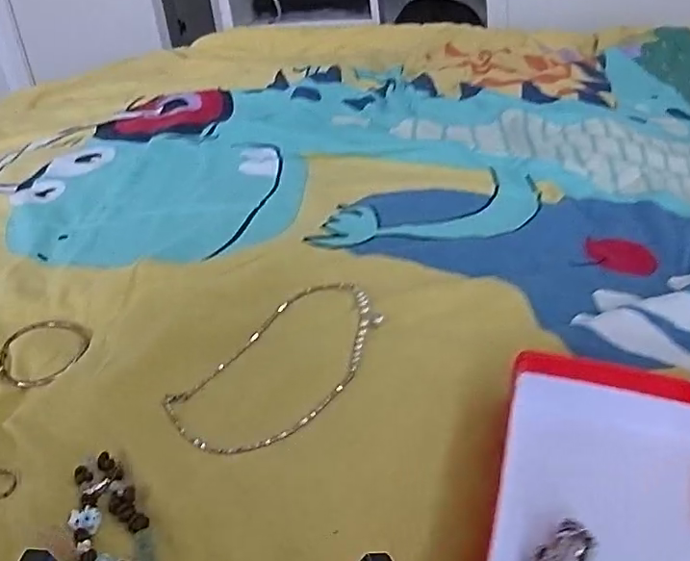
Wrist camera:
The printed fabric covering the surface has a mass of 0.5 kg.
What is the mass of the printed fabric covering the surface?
The printed fabric has a mass of 0.5 kg.
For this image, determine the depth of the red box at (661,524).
Approx. 25.4 centimetres.
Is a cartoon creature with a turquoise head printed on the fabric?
Yes, a cartoon creature with a turquoise head is printed on the fabric.
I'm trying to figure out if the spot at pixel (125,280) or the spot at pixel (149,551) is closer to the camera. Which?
The spot at pixel (149,551).
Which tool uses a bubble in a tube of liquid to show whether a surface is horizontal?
A spirit level
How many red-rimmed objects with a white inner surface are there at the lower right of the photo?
There is one red-rimmed object with a white inner surface.
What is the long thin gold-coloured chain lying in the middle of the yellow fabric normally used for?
It is normally worn around the neck as jewellery.
